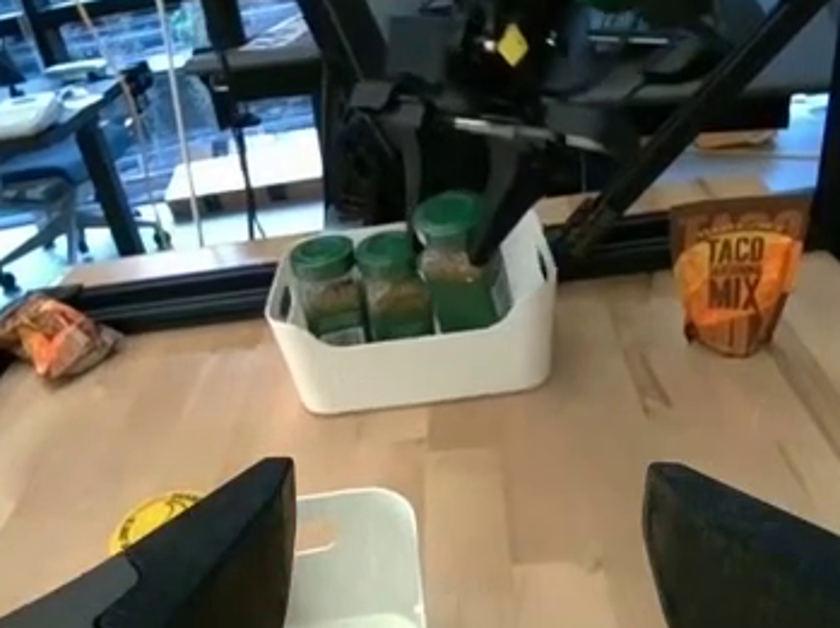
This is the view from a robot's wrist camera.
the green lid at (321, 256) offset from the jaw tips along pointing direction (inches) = 16.7
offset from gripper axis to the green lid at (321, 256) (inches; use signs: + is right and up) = [-2.0, -2.3]
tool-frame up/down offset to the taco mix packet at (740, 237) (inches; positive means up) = -1.5
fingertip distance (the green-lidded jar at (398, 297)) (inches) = 16.2
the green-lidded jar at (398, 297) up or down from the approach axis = down
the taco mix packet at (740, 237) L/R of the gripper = right
